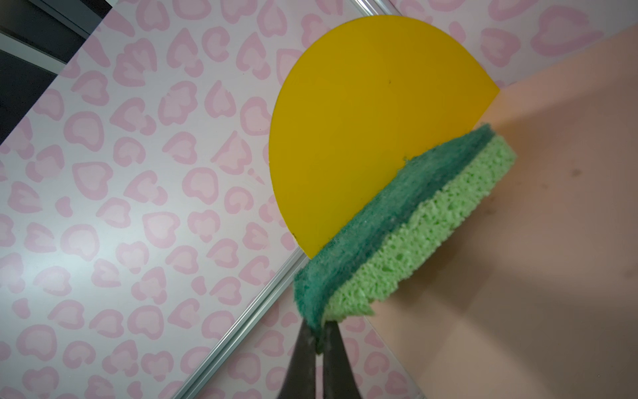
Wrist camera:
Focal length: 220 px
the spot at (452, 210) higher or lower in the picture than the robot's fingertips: higher
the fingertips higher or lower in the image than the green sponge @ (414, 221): lower
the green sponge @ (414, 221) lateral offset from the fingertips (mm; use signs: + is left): -41
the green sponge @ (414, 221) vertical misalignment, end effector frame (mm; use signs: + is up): 39
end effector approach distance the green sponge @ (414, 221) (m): 0.017
